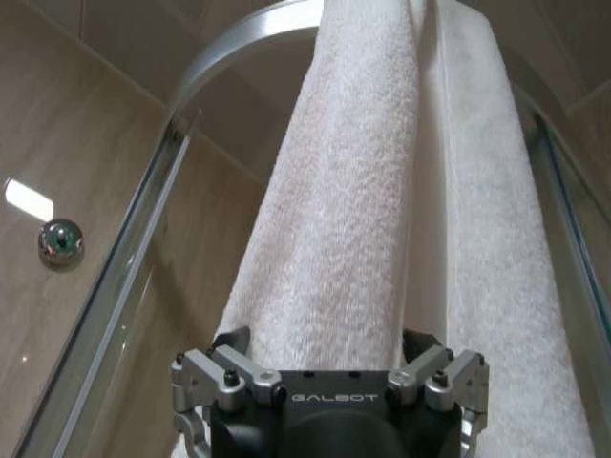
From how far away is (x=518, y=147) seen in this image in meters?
0.28

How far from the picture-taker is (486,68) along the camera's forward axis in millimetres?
338

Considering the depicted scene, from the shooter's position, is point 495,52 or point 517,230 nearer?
point 517,230

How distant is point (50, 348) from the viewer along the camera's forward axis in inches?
27.29

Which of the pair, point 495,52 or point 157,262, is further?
point 157,262

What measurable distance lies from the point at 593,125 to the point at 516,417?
36.89 inches

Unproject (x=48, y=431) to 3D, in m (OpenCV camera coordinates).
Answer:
(-0.303, 0.173, 0.361)

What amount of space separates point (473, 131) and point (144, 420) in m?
0.83

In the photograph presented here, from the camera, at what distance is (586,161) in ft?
1.73

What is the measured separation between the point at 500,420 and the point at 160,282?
85.8cm

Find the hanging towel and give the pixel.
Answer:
(362,190)

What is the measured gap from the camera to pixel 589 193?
0.54 metres

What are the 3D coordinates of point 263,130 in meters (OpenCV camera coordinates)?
(-0.144, -0.255, 1.014)

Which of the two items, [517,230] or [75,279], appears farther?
[75,279]

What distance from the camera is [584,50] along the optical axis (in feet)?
2.50

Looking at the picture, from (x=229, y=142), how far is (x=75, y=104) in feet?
1.42

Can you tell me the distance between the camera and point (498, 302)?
210 mm

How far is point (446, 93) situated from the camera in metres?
0.32
